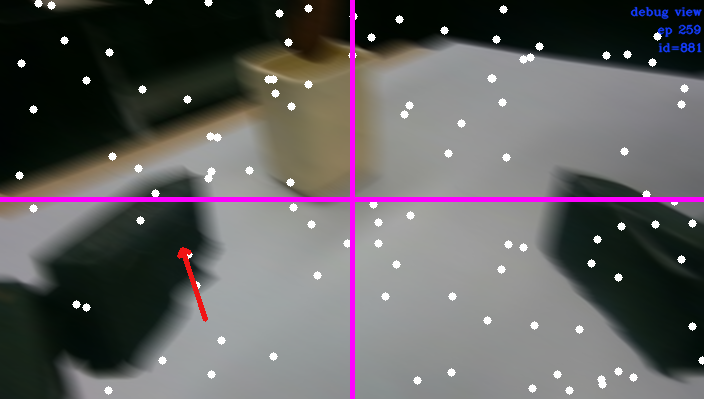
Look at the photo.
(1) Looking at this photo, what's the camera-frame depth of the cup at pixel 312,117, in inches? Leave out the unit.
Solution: 10.4
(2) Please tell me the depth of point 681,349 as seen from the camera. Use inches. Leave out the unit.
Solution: 2.3
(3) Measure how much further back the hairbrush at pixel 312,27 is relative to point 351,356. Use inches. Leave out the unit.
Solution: 3.0
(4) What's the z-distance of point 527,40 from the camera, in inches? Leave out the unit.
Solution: 32.0
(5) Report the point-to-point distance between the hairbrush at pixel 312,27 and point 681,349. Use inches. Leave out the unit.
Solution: 11.1
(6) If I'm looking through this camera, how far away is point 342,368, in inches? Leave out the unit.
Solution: 7.7
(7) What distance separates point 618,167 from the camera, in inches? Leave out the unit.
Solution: 13.0
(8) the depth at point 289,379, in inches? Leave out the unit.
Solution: 7.6
